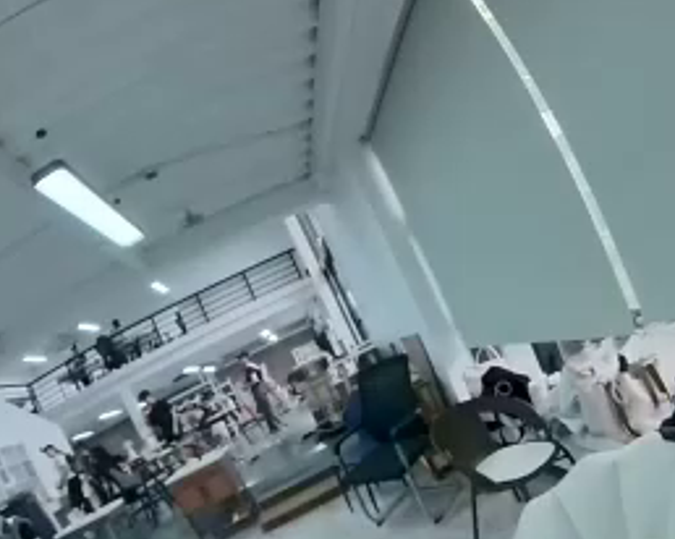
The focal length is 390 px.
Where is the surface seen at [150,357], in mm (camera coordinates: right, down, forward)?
(-2053, 879, 4119)

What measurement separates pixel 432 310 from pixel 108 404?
3747 millimetres

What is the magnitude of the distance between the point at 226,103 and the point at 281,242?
2.03 metres

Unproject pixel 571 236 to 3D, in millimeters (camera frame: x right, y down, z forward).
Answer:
(917, -164, 1432)

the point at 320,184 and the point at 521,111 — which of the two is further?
the point at 320,184

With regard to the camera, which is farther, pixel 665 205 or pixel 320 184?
pixel 320 184

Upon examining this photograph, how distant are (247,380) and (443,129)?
3205 millimetres

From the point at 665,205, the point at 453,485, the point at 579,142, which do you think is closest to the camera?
the point at 665,205

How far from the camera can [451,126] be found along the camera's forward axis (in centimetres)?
200.1

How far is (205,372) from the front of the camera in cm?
414.8

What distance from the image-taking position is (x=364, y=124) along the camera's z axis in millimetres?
2981

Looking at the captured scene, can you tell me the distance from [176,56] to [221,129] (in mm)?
792

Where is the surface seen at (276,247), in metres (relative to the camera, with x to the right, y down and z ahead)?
(-0.675, -0.251, 4.446)

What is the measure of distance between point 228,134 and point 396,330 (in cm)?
221.9

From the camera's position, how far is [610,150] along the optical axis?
112.4cm

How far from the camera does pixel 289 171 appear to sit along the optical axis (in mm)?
3873

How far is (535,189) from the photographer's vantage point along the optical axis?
5.122 feet

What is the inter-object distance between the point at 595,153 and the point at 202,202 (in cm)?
315.3

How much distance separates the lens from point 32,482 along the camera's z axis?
3850mm

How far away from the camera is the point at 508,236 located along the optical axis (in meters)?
1.86

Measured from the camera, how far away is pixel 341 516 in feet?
8.27

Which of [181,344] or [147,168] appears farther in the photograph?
[181,344]

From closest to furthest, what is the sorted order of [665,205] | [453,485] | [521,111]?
[665,205] < [521,111] < [453,485]
